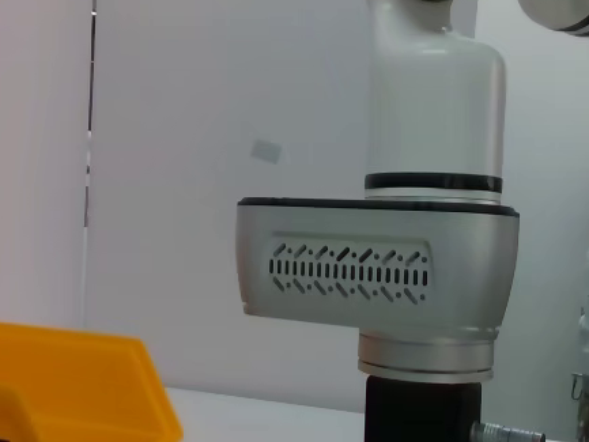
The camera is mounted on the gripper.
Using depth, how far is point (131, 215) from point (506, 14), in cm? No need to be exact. 187 centimeters.
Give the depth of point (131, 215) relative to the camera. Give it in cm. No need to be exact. 91 centimeters.
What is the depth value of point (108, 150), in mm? 908 millimeters.
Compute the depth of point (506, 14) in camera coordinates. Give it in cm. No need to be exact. 249 centimeters.
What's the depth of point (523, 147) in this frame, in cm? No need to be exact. 248 centimeters.
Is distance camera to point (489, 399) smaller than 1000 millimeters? No.
